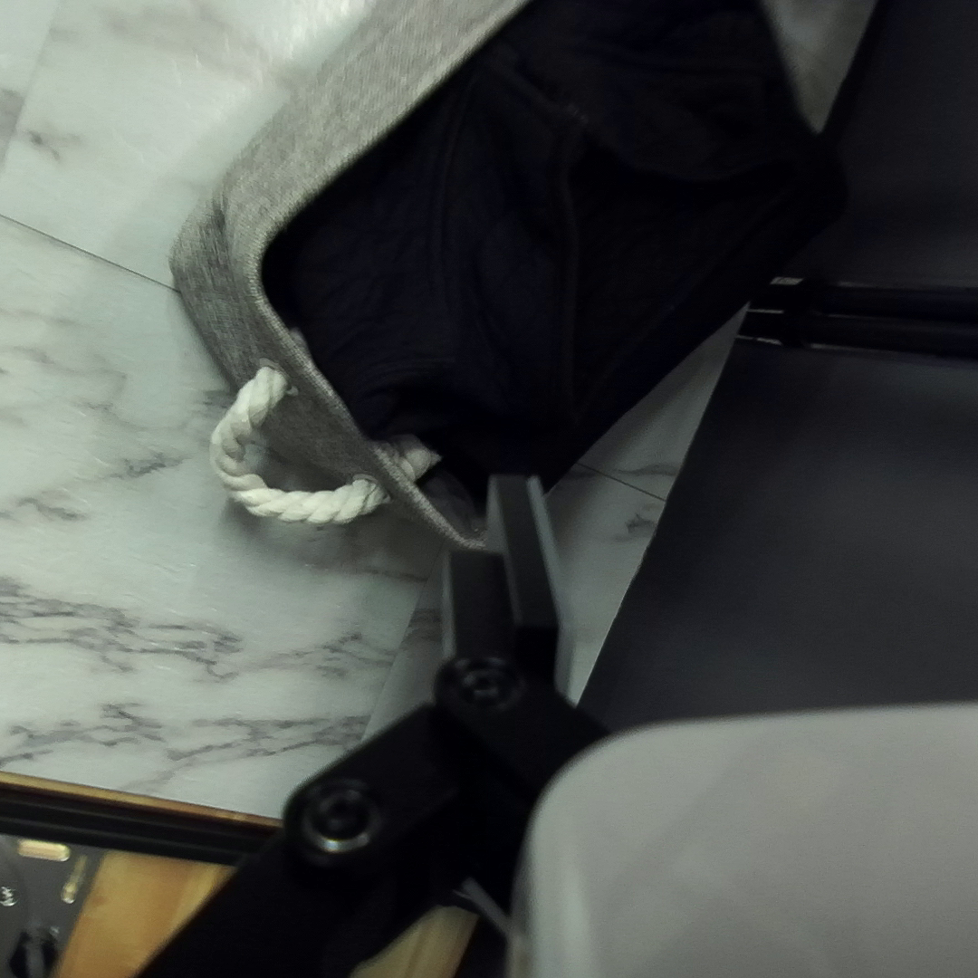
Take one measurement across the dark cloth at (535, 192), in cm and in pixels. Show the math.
True span ~ 17.1 cm
Endpoints: (439, 88), (686, 355)
Apparent span = sqrt((686 - 439)**2 + (355 - 88)**2) = 364 px
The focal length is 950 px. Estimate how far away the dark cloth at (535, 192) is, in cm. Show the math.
Depth = focal length * true span / apparent span = 950 * 17.1 / 364 = 44.6 cm
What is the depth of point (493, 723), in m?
0.099
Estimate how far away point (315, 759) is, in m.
0.594
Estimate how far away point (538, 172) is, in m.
0.404
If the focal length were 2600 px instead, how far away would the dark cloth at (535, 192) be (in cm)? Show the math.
Depth = focal length * true span / apparent span = 2600 * 17.1 / 364 = 122.1 cm
